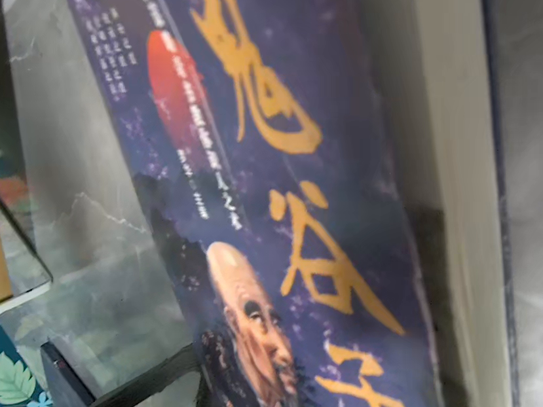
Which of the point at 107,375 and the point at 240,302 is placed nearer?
the point at 240,302

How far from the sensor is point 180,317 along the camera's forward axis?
0.821 ft

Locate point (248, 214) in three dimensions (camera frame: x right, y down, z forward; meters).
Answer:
(-0.005, 0.003, 0.119)

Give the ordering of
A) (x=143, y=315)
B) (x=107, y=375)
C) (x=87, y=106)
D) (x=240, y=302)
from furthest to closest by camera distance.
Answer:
(x=107, y=375), (x=143, y=315), (x=87, y=106), (x=240, y=302)

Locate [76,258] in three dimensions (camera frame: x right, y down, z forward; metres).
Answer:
(-0.124, 0.036, 0.351)

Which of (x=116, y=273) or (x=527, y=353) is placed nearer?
(x=527, y=353)

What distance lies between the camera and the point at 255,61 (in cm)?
8.6

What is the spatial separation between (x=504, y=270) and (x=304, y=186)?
1.84 inches

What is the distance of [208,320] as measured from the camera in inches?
7.13

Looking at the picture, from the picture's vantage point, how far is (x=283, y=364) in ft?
0.464

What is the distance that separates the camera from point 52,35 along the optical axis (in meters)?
0.232

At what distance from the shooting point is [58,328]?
496 millimetres

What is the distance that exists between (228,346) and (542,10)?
147 millimetres

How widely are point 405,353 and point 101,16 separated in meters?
0.121

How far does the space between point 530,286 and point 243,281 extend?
8.4cm

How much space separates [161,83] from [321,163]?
0.065 meters

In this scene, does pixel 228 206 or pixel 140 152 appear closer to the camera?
pixel 228 206

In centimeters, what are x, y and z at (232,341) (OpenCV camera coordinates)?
(-1.2, 4.7, 17.0)

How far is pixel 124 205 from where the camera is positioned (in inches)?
9.73

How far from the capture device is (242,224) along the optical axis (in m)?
0.126

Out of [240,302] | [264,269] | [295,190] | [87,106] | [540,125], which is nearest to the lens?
[540,125]

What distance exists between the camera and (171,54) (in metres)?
0.118

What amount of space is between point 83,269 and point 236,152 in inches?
10.65
